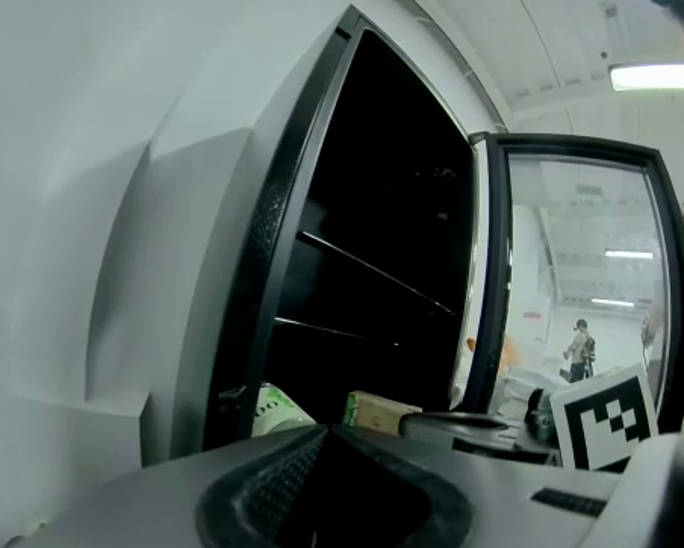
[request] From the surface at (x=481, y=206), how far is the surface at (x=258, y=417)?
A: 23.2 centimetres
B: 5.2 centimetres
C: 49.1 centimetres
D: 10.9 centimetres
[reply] C
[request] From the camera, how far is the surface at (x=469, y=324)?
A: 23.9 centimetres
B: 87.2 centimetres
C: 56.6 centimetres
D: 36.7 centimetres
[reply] D
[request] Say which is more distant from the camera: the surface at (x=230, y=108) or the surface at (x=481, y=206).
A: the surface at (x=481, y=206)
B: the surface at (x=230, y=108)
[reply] B
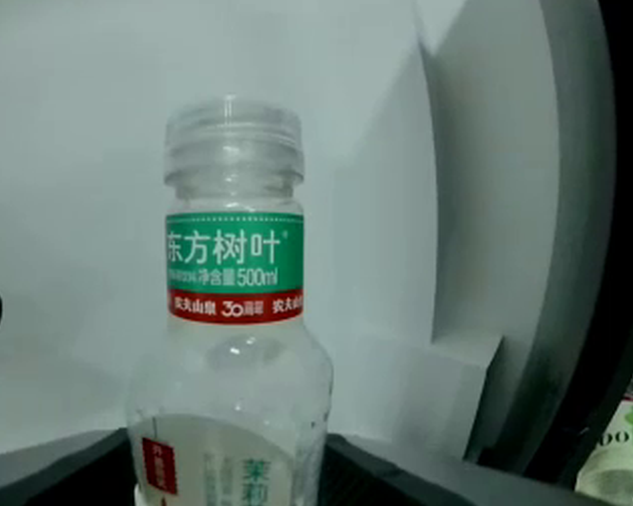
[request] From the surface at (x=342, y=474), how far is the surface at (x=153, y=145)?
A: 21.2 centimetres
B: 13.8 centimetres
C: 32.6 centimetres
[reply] C
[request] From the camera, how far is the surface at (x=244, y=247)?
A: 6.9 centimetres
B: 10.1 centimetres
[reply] A
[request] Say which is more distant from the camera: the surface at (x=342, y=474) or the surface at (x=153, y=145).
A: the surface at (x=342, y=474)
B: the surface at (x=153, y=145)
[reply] B
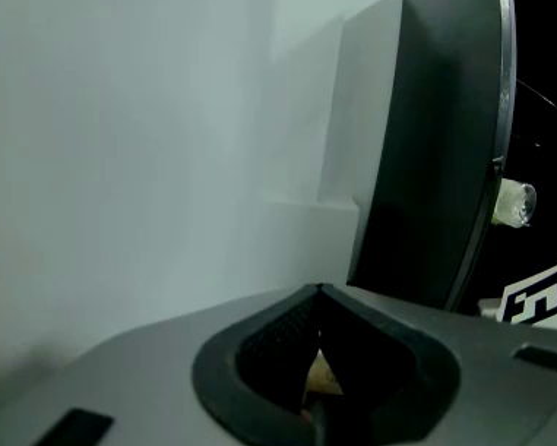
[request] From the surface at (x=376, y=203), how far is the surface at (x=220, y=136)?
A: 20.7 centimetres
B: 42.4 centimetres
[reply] B
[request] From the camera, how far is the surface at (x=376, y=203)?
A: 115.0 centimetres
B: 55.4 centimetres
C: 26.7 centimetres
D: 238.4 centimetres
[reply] B
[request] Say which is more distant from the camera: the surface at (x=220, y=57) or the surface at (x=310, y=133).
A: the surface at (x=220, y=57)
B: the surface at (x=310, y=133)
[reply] B
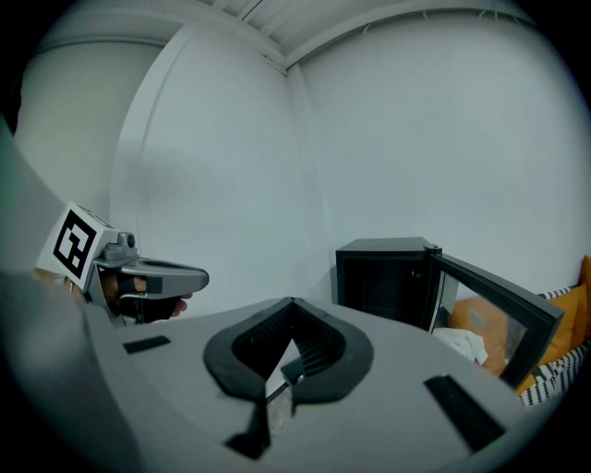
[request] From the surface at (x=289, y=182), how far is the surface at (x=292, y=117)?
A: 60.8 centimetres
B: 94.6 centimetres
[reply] A
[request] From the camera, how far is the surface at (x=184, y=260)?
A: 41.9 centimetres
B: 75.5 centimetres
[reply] A
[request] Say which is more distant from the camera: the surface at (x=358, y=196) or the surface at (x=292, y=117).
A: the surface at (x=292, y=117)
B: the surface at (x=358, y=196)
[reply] A
